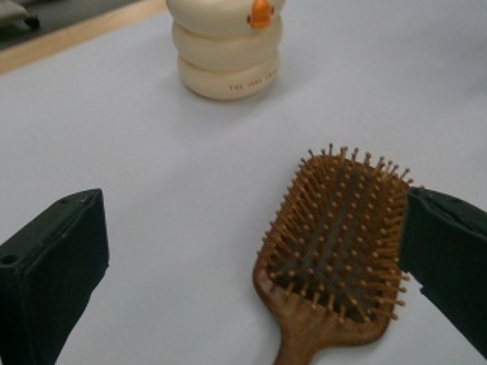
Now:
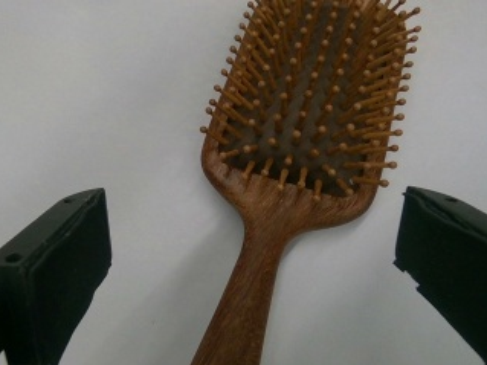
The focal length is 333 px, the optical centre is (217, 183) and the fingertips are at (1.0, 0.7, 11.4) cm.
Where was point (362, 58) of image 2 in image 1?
[380, 219]
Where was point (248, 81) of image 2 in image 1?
[294, 221]
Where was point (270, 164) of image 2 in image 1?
[307, 287]
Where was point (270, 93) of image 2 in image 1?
[311, 233]
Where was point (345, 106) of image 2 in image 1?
[367, 251]
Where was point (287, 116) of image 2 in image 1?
[322, 253]
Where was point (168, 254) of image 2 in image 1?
[216, 348]
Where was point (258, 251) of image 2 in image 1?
[291, 357]
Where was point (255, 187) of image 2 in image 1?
[293, 303]
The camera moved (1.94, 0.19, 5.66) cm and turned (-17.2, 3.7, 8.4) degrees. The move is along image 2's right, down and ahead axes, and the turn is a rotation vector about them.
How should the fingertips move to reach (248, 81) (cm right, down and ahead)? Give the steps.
Same point in image 1: (294, 221)
Lens distortion: small
Corrected for the turn = (294, 221) rotated by (17.2, -3.7, -8.4) degrees = (270, 110)
Parallax in y = 110 - 81 = 29 px
Pixels from centre = 110 - 183 = -73 px
Depth = (focal length · move down - pixels from centre · move ahead) / parallax = (333 · 0.19 - (-73) · 5.66) / 29 = (63.27 - (-413.18)) / 29 = 476.45 / 29 = 16.4 cm
Right of the camera = (x - centre x) · depth / focal length = (248 - 217) · 16.4 / 333 = 1.5 cm
Down from the camera = (y - centre y) · depth / focal length = (81 - 183) · 16.4 / 333 = -5.0 cm
Offset = (right, down, depth) - fingertips = (1.5, -5.0, 16.4) - (1.0, 0.7, 11.4) = (0.5, -5.7, 5.0) cm
If I closed now, would that point be between the fingertips? no
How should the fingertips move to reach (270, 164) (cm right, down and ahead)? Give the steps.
Same point in image 1: (307, 287)
Lens distortion: small
Corrected for the turn = (307, 287) rotated by (17.2, -3.7, -8.4) degrees = (287, 172)
Parallax in x = 287 - 270 = 17 px
Pixels from centre = 287 - 217 = 70 px
Depth = (focal length · move right - pixels from centre · move ahead) / parallax = (333 · 1.94 - 70 · 5.66) / 17 = (646.02 - 396.2) / 17 = 249.82 / 17 = 14.7 cm
Right of the camera = (x - centre x) · depth / focal length = (270 - 217) · 14.7 / 333 = 2.3 cm
Down from the camera = (y - centre y) · depth / focal length = (164 - 183) · 14.7 / 333 = -0.8 cm
Offset = (right, down, depth) - fingertips = (2.3, -0.8, 14.7) - (1.0, 0.7, 11.4) = (1.3, -1.5, 3.3) cm
If I closed now, would that point be between the fingertips? no
